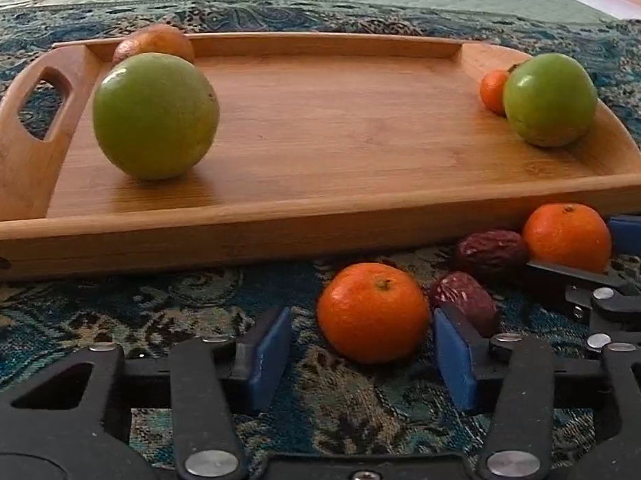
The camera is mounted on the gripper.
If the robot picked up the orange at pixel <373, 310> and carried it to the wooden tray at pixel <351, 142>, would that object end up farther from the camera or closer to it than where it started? farther
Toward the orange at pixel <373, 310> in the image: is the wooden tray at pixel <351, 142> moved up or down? down
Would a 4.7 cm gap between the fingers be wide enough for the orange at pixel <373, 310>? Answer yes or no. yes
